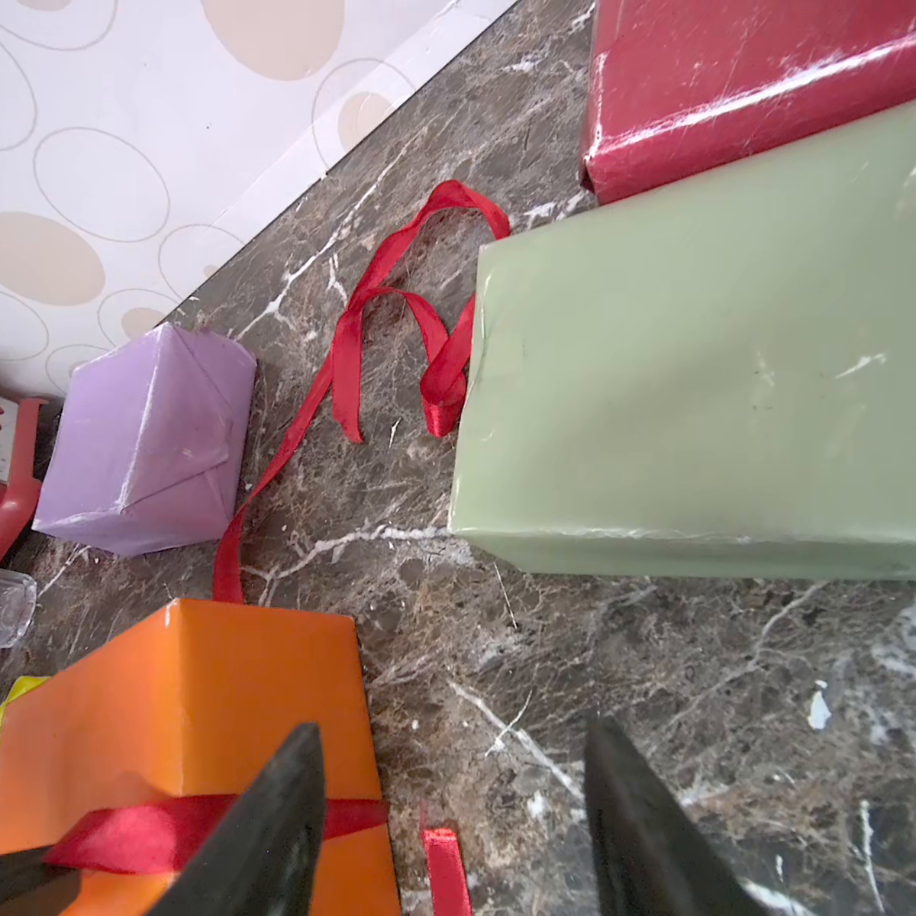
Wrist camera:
[request] What is the vertical displacement of the red satin ribbon seen at <448, 348> from the gripper axis in the end effector's frame?
[reply] 0.4 centimeters up
[request] Exercise: find the lateral displacement from the fingertips to the red satin ribbon seen at <448, 348>.
[reply] 0.5 centimeters to the left
[request] how much distance between gripper fingers and the orange box seen at <168, 717>
[reply] 14.4 centimeters
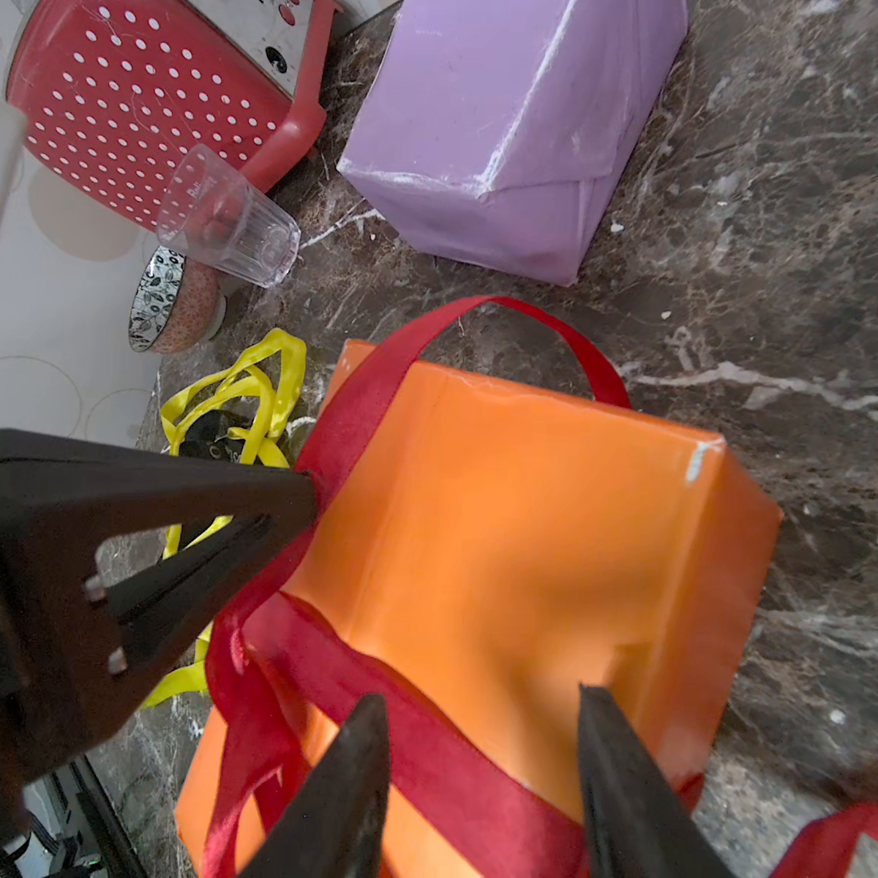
[request] What is the vertical displacement of the lilac box seen at <507, 107> from the gripper axis in the end effector's frame?
[reply] 11.0 centimeters up
[request] Exercise: find the lateral displacement from the fingertips to the orange box seen at <541, 550>.
[reply] 1.3 centimeters to the right
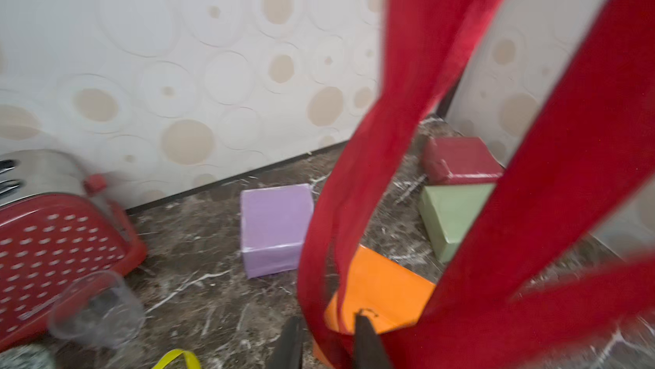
[request] Exercise: find the lateral displacement from the fingertips to the lilac box seen at <277, 209>.
[reply] 9.0 centimeters to the left
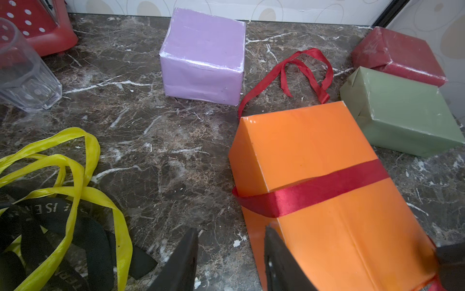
[request] Exercise: find the lateral displacement from the fingertips to the lilac box seen at <202, 49>.
[reply] 4.4 centimeters to the left
